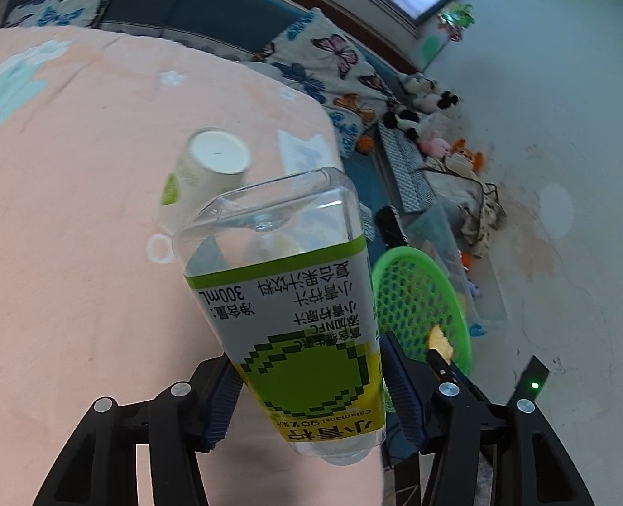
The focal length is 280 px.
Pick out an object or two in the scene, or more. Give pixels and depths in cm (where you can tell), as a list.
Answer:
- table [64, 184]
- juice bottle [295, 311]: 7.5 cm
- paper cup [204, 171]: 17.7 cm

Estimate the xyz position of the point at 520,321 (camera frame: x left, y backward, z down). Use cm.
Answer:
(-72.4, -74.3, 22.5)

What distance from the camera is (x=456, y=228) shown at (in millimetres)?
946

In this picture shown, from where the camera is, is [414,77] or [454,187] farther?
[414,77]

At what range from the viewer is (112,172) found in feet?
0.685

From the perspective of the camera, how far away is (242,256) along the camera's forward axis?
69mm

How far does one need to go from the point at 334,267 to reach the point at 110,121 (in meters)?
0.315

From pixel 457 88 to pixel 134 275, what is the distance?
155.6 cm

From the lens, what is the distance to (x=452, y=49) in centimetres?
113.8

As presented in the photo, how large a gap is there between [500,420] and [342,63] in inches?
47.46

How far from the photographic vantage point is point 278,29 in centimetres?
85.1

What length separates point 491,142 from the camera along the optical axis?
957 millimetres

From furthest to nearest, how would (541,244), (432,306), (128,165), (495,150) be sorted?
(495,150)
(541,244)
(432,306)
(128,165)

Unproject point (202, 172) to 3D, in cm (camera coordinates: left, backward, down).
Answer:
(7.5, -17.7, -5.6)

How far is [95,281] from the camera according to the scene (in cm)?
16.6

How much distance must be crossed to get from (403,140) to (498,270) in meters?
0.690

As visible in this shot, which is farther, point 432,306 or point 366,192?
point 366,192

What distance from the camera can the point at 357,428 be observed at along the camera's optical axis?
0.102 meters
